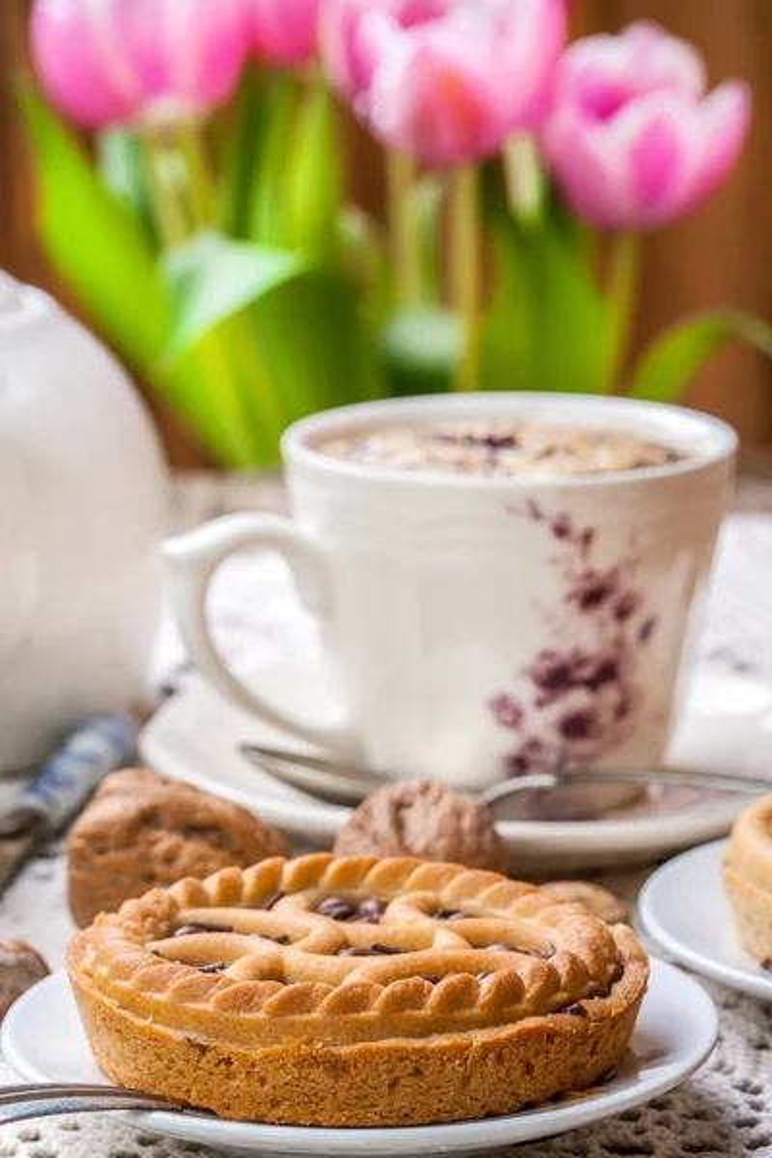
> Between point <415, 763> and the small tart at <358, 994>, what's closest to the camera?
Comparing point <415, 763> with the small tart at <358, 994>, the nearer to the camera is the small tart at <358, 994>.
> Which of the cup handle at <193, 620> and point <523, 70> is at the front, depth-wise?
Comparing the cup handle at <193, 620> and point <523, 70>, the smaller distance from the camera belongs to the cup handle at <193, 620>.
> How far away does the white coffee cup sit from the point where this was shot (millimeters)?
The depth of the white coffee cup is 587 mm.
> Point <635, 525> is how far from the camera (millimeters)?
The z-distance from the camera to point <635, 525> is 586 mm.
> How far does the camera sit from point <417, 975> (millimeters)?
From the lens, point <417, 975> is about 460 mm away.
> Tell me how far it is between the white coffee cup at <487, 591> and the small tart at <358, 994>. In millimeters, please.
The direct distance between the white coffee cup at <487, 591> and the small tart at <358, 994> works out to 152 mm.
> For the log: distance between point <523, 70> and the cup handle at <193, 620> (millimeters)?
Point <523, 70> and the cup handle at <193, 620> sit about 310 mm from each other.
